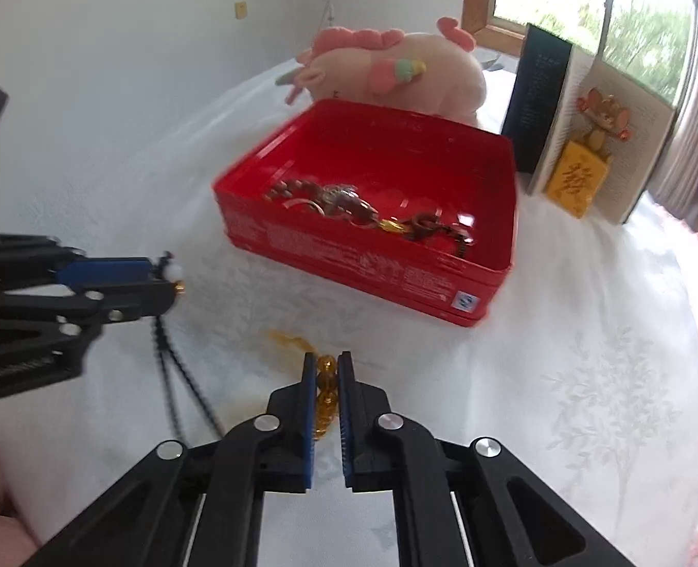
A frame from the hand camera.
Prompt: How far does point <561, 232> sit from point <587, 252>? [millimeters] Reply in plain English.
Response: The straight-line distance between point <587, 252> and point <561, 232> is 42 millimeters.

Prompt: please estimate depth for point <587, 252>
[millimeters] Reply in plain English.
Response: Looking through the camera, point <587, 252> is about 297 millimeters away.

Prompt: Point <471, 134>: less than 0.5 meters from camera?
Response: Yes.

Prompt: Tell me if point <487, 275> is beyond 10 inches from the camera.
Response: No.

